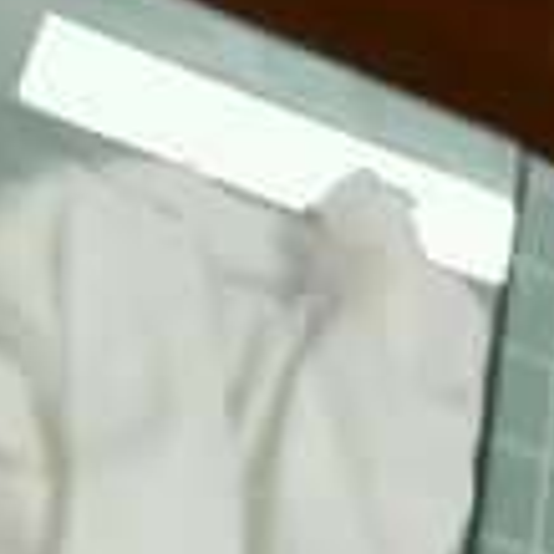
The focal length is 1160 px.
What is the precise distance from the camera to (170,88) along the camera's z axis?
1.690ft

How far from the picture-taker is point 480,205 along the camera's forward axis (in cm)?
57.9

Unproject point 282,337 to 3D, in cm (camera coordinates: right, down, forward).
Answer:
(0.2, 2.6, 49.3)

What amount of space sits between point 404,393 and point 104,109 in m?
0.176

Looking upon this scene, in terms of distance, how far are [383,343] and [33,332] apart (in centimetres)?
15.1

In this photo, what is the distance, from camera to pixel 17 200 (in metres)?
0.463

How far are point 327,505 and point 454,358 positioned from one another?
0.089m

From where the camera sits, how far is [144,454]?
0.457 meters

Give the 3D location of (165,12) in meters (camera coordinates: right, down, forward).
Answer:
(-0.050, -0.116, 0.526)

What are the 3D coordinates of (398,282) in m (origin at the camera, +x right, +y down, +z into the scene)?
(0.052, 0.003, 0.511)

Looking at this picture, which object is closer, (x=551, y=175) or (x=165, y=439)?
(x=165, y=439)

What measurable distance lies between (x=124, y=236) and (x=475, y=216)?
0.601 ft

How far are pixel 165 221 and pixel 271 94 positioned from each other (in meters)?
0.088

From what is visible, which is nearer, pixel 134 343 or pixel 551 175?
pixel 134 343

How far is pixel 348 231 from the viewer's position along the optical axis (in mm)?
515

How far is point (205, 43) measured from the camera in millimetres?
532

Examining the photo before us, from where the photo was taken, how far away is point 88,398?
1.484ft

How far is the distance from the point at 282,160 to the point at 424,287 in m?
0.085

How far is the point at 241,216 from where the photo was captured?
0.512 m

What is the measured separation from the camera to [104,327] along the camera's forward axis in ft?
1.523
